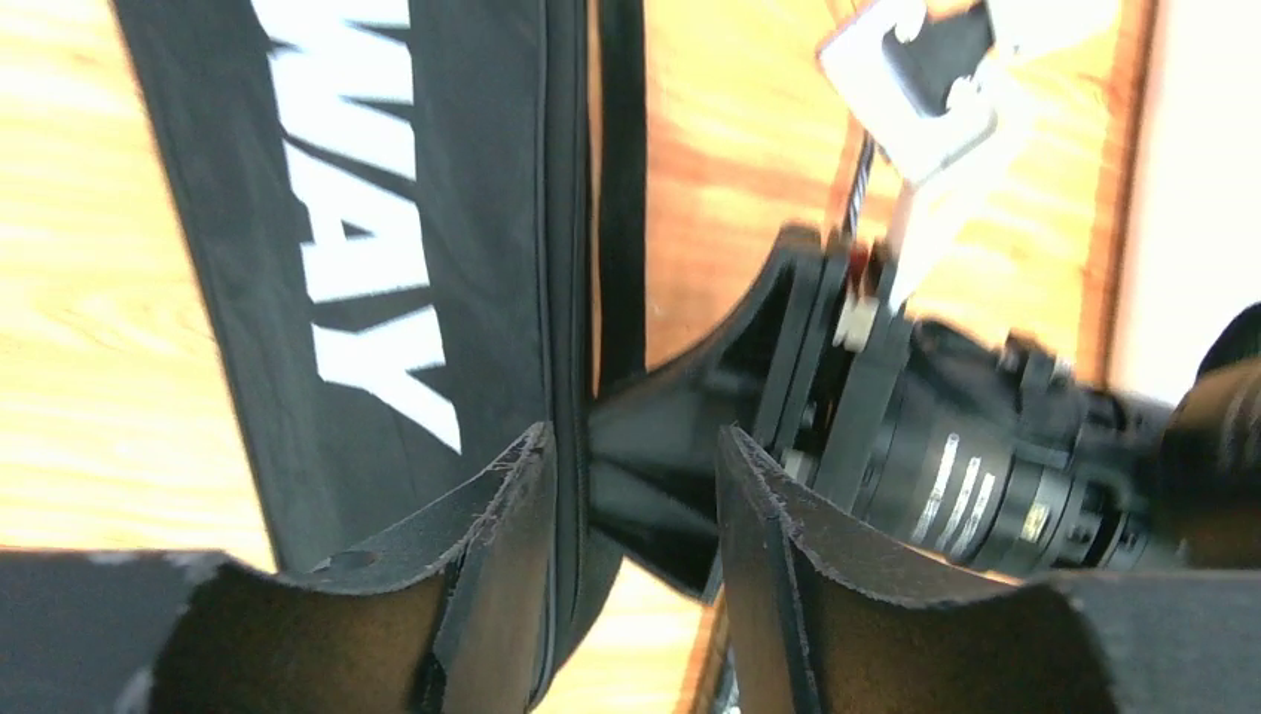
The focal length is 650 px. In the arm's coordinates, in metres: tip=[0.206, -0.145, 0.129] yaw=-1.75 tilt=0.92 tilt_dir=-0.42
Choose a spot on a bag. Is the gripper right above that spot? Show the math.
Bag: at (434, 252)
Spot straight below the gripper: (594, 421)
Offset right in the image: about -0.046 m
Offset up in the image: about 0.057 m
Image right, in the arm's axes = (cos(yaw), sin(yaw)) = (cos(-1.75), sin(-1.75)) = (-0.178, -0.984)
Image up, in the arm's axes = (-sin(yaw), cos(yaw)) = (0.984, -0.178)
Move = offset right * image right + offset up * image up = -0.046 * (-0.178, -0.984) + 0.057 * (0.984, -0.178) = (0.064, 0.035) m
New position = tip + move = (0.206, -0.145) + (0.064, 0.035) = (0.270, -0.110) m
Distance to move = sqrt(0.064^2 + 0.035^2) = 0.073 m
Lined up (within 0.02 m)? 0.073 >= 0.02, so no
